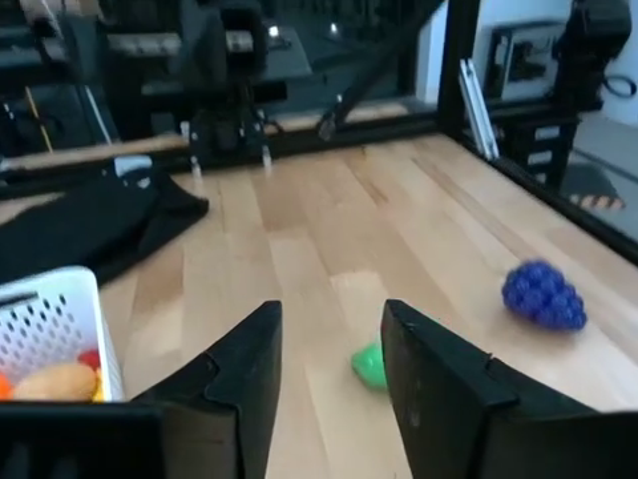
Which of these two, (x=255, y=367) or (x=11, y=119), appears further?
(x=11, y=119)

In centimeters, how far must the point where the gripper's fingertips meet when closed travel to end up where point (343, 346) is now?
24.8

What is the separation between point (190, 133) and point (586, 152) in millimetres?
2794

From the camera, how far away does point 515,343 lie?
0.344 meters

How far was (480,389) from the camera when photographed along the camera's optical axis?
63mm

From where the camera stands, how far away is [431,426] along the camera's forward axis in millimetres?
76

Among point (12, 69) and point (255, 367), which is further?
point (12, 69)

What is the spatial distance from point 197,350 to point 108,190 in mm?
306

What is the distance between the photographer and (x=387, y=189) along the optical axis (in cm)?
57.8

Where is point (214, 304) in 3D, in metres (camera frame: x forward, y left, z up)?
(0.398, 0.098, -0.061)

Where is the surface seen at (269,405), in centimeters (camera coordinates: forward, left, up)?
(8.2, 1.0, -3.2)

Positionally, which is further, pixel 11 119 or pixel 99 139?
pixel 11 119

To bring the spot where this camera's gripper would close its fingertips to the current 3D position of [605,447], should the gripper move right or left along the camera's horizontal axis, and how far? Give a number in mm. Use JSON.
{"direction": "right", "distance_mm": 22}

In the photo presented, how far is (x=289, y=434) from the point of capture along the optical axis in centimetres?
28.4

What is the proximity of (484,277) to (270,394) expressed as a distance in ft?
1.224

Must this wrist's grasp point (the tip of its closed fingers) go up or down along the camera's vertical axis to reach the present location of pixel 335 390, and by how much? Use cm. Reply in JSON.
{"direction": "down", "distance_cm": 9.0}

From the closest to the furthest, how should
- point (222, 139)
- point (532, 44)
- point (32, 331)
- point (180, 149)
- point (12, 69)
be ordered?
1. point (32, 331)
2. point (222, 139)
3. point (180, 149)
4. point (12, 69)
5. point (532, 44)

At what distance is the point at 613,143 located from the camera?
9.392 feet

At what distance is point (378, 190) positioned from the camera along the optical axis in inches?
22.65

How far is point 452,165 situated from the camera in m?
0.630

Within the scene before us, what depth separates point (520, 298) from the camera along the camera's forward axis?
0.349 metres

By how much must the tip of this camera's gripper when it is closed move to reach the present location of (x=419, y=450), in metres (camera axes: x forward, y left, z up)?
(-0.028, -0.015, -0.020)

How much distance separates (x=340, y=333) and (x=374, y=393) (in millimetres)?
64

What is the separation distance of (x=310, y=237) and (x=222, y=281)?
0.115m

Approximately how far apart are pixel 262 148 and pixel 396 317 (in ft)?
1.945

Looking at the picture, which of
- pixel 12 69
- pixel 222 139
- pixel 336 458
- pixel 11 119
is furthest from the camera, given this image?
pixel 11 119

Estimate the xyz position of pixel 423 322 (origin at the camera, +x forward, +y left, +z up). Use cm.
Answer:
(9.2, -2.2, -1.8)
